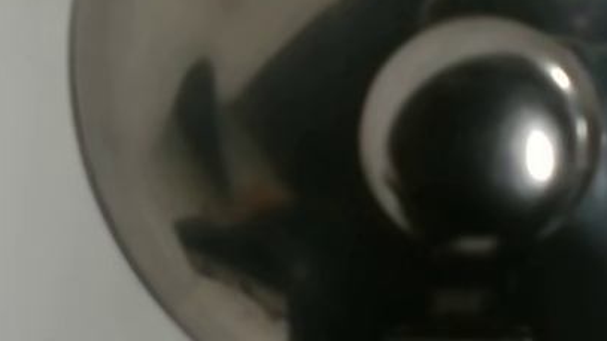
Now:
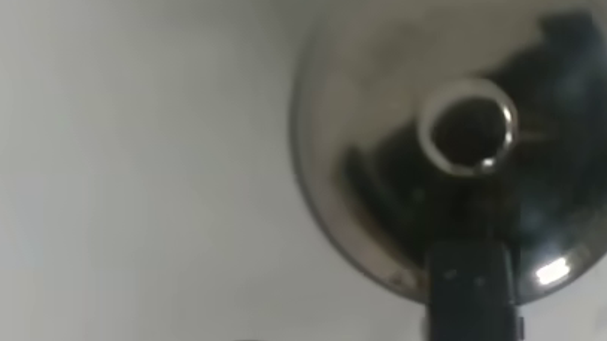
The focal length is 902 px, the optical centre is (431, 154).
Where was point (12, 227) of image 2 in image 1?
out of view
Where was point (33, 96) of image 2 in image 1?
out of view
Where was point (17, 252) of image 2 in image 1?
out of view
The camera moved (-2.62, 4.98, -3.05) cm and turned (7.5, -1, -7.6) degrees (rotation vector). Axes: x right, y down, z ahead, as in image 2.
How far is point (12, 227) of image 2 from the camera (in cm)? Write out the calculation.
Match in image 1: out of view, so can't triangulate
Depth: about 25.7 cm
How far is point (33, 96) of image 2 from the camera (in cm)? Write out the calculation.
Match in image 1: out of view, so can't triangulate
Depth: about 25.8 cm
